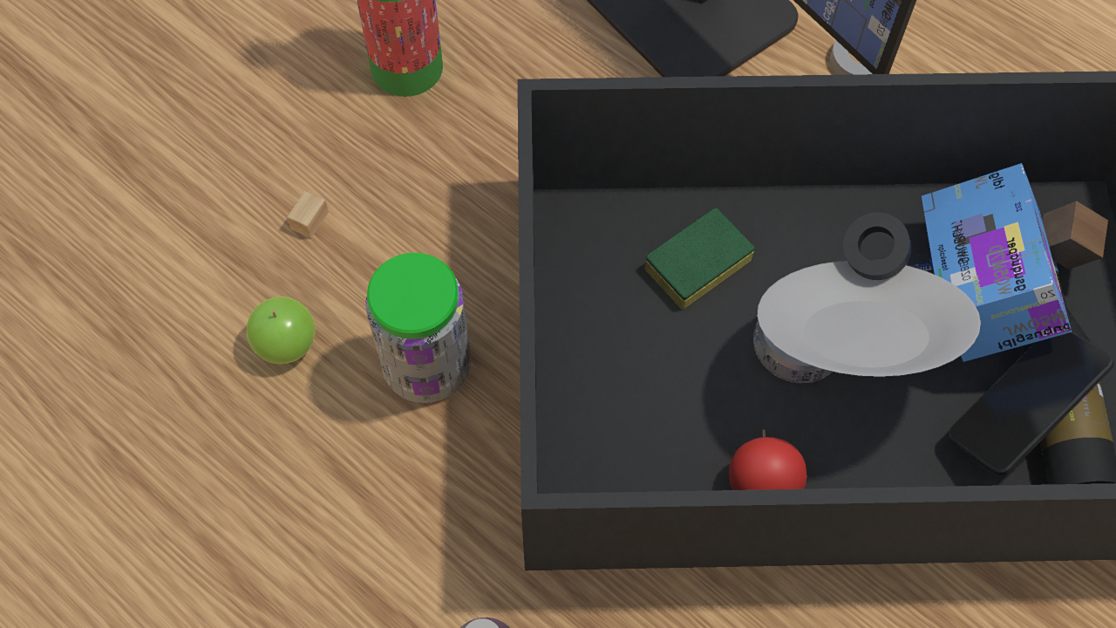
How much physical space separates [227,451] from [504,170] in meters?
0.389

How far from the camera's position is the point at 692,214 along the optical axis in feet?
4.355

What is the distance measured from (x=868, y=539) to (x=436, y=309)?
0.406 m

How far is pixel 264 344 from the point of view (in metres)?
1.213

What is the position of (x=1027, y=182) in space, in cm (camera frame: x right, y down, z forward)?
(43.2, -12.1, 123.2)

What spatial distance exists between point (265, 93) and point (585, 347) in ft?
1.446

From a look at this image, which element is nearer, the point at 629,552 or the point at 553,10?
the point at 629,552

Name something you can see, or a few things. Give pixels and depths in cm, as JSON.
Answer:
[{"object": "block", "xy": [1075, 235], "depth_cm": 122.2}]

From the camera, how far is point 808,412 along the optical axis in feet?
4.048

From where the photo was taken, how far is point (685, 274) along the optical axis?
1267 millimetres

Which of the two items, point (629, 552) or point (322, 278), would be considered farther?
point (322, 278)

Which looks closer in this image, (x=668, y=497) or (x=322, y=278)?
(x=668, y=497)

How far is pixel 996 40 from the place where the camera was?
4.688 ft

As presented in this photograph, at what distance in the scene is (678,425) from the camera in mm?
1227

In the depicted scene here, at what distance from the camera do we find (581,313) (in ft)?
4.192

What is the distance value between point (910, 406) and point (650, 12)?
0.505m

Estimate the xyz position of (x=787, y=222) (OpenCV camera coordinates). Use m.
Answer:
(0.227, -0.090, 1.324)

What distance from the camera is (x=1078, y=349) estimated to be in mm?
1176
